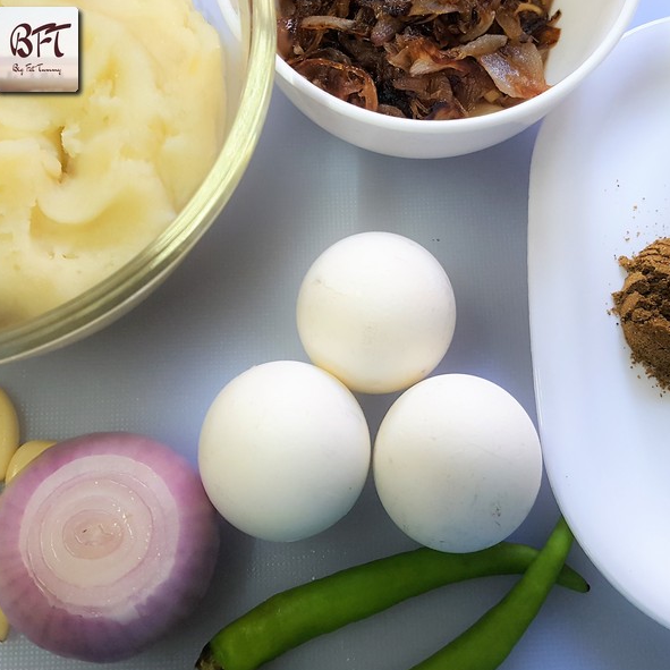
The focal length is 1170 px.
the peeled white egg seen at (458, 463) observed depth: 27.9 cm.
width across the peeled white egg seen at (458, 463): 4.3 cm.
